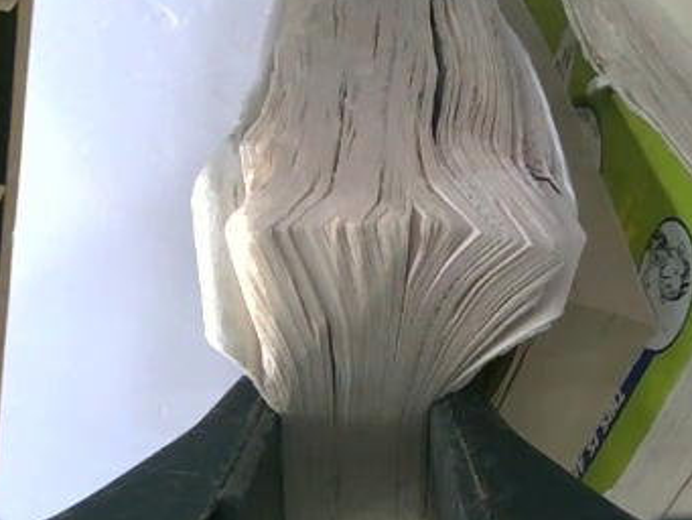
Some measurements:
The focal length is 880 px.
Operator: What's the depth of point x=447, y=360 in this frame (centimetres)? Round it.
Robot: 12
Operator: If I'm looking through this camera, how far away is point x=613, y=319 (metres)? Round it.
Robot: 0.14
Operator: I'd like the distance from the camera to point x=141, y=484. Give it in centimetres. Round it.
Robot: 9
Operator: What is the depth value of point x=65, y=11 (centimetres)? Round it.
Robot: 46
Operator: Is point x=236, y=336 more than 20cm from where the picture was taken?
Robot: no
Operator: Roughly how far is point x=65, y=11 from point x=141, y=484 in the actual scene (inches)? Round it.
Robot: 16
